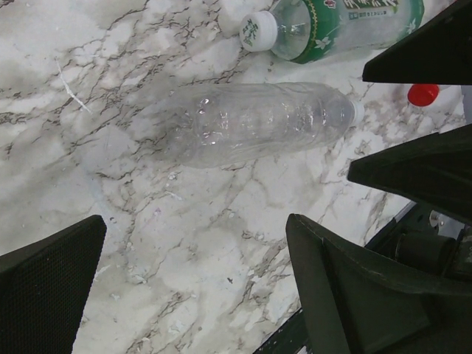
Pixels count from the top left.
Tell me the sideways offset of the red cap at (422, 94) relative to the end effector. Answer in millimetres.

right: 281

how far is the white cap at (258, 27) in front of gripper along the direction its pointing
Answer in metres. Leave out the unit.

0.174

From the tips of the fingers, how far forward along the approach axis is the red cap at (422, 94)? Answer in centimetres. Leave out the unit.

26.1

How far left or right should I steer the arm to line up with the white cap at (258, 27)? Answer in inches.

right: 1.9

